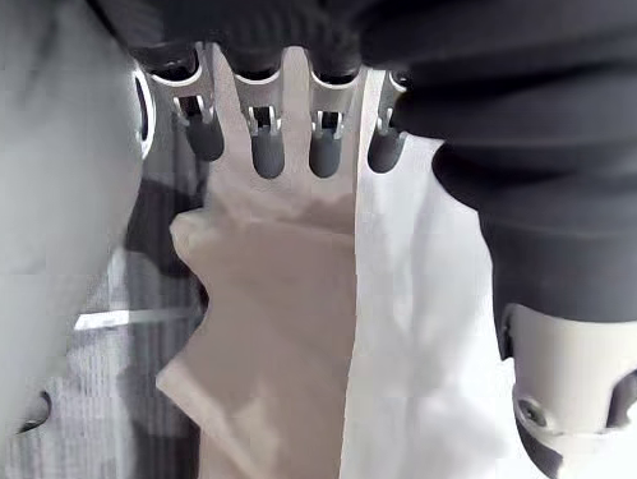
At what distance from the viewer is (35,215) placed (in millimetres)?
82

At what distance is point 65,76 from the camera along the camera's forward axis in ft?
0.256

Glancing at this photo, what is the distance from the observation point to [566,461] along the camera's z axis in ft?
0.263

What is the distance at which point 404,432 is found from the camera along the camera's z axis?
23.7cm

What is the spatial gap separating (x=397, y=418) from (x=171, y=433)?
61.6 cm

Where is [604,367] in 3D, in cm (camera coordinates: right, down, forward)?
(4.8, 2.1, 6.3)

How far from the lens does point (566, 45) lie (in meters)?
0.042

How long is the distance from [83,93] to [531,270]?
9.4 centimetres

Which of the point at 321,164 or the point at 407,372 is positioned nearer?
the point at 321,164

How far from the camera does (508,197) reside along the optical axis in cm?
5.7

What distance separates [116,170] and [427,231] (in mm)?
160

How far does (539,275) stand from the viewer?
61 millimetres

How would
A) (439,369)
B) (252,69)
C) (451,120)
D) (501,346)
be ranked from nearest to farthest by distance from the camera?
(451,120)
(501,346)
(252,69)
(439,369)

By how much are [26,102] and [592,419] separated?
11.9cm

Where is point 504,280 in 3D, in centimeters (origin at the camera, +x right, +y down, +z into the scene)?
(3.4, 0.7, 6.9)

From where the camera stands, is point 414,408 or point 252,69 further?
point 414,408

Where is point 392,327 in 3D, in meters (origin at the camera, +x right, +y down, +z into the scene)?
(0.045, 0.054, 0.235)

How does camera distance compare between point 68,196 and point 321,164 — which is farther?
point 321,164

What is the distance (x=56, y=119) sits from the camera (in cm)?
7.9

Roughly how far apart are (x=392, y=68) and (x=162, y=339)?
0.706 metres

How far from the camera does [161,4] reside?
73mm

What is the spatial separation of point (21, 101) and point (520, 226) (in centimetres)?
8.8

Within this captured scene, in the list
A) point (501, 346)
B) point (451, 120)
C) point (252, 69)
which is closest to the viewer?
point (451, 120)
